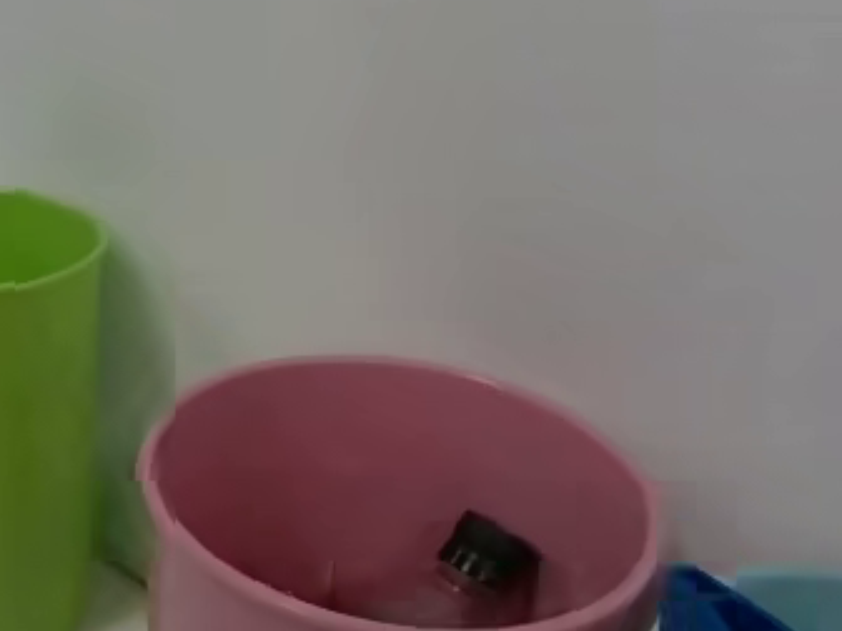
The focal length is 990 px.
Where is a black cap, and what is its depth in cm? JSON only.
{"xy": [472, 547], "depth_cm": 38.6}
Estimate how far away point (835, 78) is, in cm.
28.2
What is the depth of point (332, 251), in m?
0.43
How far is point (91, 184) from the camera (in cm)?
53.3
